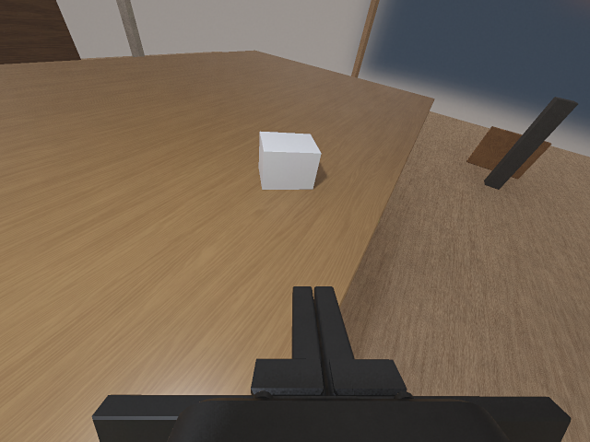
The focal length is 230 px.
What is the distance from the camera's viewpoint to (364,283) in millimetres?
1158

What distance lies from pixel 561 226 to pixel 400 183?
1289 mm

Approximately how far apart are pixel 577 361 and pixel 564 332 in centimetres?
13.8

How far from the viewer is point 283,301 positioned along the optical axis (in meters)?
0.234

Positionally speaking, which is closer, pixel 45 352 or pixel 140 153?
pixel 45 352

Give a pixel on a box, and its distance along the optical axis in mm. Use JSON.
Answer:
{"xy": [288, 160], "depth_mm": 339}

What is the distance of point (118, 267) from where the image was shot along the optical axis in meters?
0.236

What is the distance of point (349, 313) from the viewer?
40.49 inches

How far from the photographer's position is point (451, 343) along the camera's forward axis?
39.14 inches

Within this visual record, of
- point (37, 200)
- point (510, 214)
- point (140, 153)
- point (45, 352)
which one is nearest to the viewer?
point (45, 352)

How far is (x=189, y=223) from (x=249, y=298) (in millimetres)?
135

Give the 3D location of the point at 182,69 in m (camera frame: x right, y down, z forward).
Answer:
(-0.415, -0.558, 0.829)

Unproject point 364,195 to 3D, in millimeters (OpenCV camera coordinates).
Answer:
(122, -45, 396)

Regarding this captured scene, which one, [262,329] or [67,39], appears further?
[67,39]

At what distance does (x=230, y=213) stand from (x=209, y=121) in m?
0.331

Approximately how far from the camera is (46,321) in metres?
0.192

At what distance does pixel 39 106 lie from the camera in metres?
0.470

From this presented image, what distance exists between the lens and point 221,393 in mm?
174
